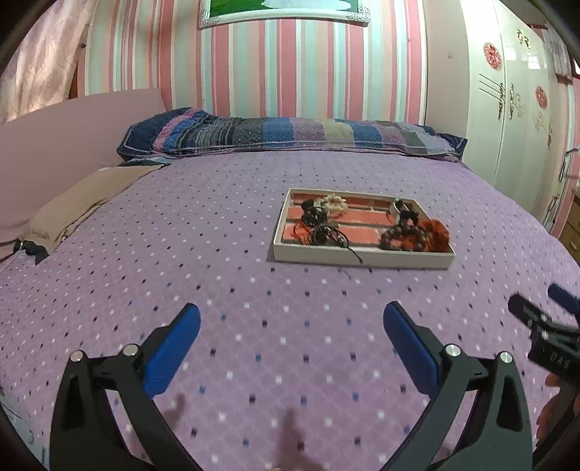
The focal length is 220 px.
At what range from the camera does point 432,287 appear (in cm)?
30.3

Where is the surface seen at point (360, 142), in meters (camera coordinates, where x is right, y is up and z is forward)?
(0.375, 0.512, 1.079)

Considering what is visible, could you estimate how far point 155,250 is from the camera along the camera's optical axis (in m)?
0.385

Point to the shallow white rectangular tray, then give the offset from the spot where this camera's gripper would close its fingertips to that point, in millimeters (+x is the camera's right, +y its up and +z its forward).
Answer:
(363,257), offset (115, 3, 213)

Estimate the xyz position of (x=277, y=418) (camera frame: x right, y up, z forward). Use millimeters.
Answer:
(-13, -175, 164)

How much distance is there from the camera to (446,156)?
1.090 metres

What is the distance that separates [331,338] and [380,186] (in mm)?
559

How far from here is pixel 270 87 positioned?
4.745 feet

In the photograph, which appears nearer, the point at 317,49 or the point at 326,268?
the point at 326,268

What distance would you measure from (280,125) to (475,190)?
1.018 metres

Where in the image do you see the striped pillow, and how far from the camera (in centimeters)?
[290, 136], 107.5 centimeters

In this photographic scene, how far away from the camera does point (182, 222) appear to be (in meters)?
0.482

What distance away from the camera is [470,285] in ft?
0.968

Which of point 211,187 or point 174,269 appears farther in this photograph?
point 211,187

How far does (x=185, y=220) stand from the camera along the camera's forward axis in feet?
1.607

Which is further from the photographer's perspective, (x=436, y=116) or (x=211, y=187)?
(x=436, y=116)

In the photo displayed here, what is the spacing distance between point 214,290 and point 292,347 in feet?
0.464

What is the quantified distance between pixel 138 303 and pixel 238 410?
21.7 cm

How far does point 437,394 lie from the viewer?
4.4cm
